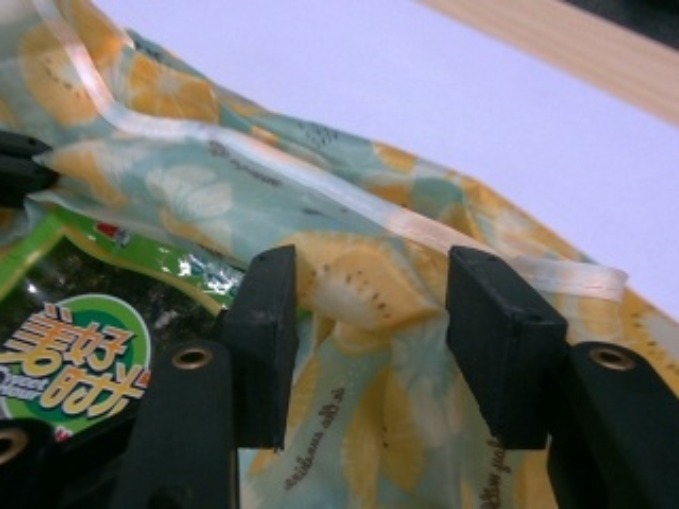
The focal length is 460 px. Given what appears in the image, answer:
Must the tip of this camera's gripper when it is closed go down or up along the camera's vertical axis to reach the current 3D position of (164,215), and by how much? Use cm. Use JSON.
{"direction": "up", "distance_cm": 2.0}

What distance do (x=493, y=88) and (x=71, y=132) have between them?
0.686 ft

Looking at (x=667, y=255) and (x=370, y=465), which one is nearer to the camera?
(x=370, y=465)

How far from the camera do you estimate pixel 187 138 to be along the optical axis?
16.9cm

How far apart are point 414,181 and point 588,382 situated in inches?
4.03

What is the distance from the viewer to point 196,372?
0.06 m

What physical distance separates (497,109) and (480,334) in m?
0.19

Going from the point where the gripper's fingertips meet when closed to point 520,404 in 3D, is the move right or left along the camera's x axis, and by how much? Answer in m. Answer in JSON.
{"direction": "right", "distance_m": 0.022}

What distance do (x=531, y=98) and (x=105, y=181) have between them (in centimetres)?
21.3

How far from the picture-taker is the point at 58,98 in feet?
0.61

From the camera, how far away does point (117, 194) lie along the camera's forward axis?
17.0 cm

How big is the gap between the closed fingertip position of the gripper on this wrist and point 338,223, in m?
0.03

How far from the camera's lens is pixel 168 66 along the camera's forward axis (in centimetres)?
18.9

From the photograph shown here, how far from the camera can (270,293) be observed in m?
0.08

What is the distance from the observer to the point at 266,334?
0.07 meters

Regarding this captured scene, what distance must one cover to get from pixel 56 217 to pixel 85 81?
5.6 cm

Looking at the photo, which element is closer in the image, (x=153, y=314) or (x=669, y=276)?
(x=153, y=314)

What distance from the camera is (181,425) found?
5.5 centimetres

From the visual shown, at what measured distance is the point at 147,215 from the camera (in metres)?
0.17

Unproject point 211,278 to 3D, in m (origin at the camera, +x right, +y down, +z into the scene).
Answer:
(-0.048, 0.009, 0.171)

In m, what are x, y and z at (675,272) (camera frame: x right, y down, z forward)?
(0.141, 0.008, 0.194)

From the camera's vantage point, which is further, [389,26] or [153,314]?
[389,26]

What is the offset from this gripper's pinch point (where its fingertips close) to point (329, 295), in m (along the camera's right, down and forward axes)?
(-0.009, 0.004, 0.004)

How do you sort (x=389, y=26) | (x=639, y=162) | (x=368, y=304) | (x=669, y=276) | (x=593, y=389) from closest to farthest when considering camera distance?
(x=593, y=389) < (x=368, y=304) < (x=669, y=276) < (x=639, y=162) < (x=389, y=26)

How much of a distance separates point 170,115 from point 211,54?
0.11 meters

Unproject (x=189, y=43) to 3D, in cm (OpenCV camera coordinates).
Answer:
(-8.9, -12.6, 27.3)

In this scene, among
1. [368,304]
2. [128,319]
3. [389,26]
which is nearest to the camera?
[368,304]
